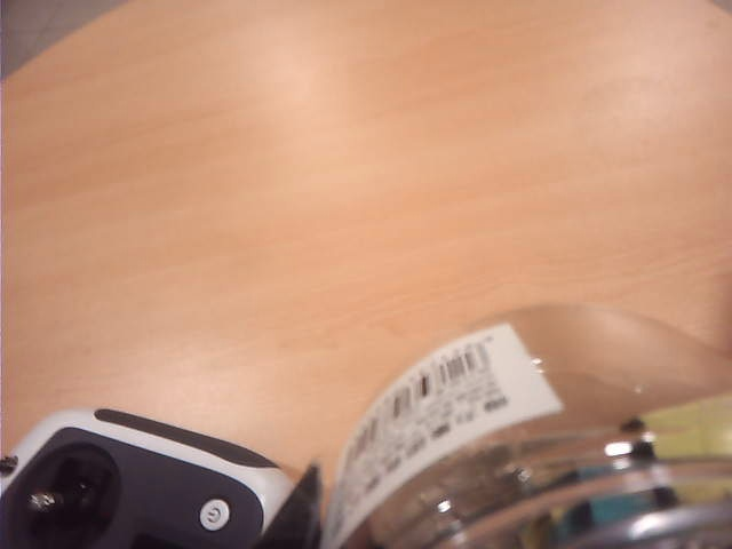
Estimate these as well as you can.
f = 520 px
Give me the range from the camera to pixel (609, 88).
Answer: The distance between the lens and pixel (609, 88) is 330 millimetres.
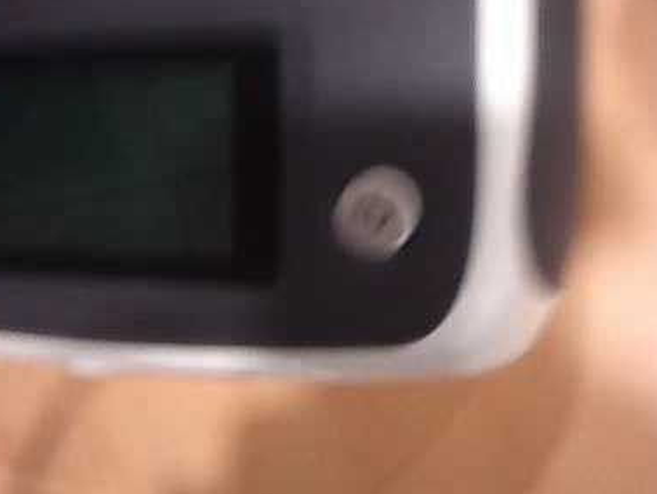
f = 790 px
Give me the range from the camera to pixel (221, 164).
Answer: The distance between the lens and pixel (221, 164) is 135 millimetres.
